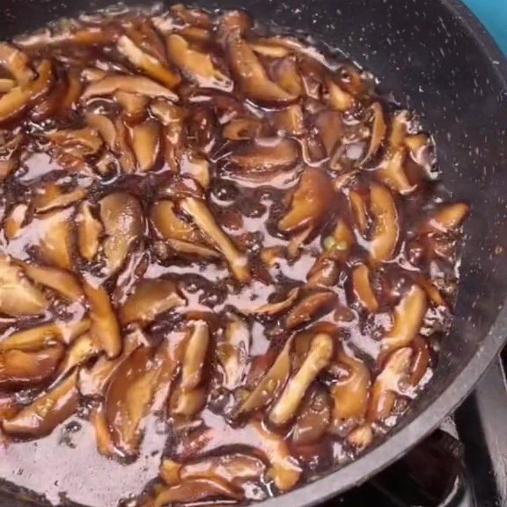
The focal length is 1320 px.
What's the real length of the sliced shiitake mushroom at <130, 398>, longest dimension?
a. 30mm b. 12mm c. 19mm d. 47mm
d
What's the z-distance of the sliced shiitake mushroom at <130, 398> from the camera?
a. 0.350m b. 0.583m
b
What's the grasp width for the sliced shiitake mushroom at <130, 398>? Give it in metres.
0.020m.
